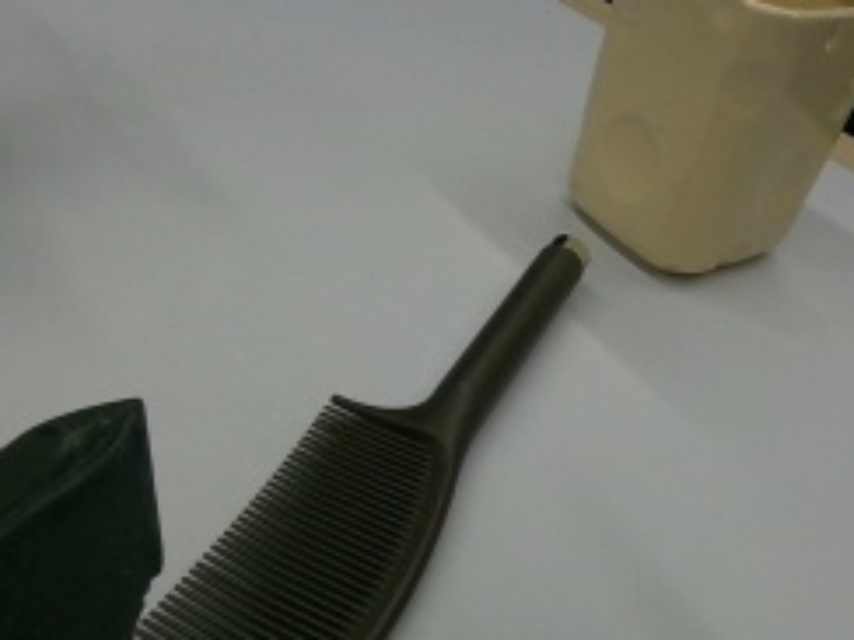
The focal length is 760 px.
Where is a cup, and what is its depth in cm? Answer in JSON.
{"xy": [729, 106], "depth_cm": 26.1}
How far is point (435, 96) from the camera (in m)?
0.421
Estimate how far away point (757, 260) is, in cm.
34.1
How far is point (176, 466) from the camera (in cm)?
21.6
